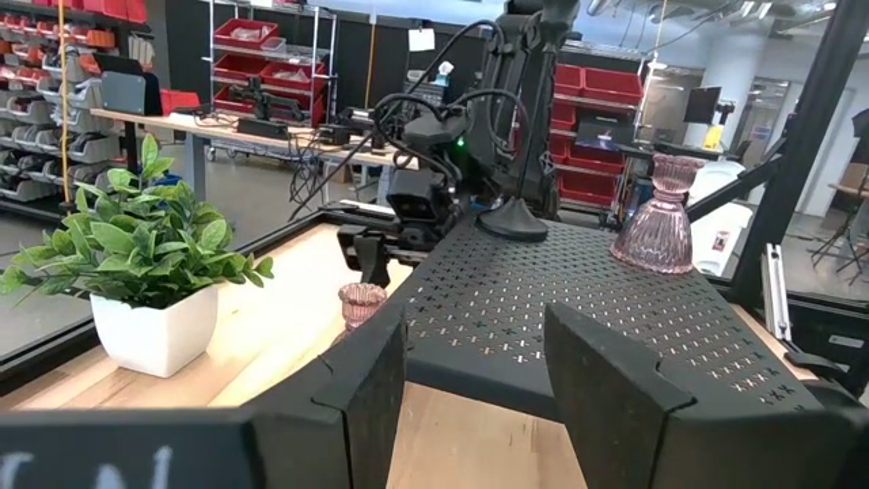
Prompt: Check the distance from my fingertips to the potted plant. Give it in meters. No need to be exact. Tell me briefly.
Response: The distance from the fingertips to the potted plant is 0.28 metres.

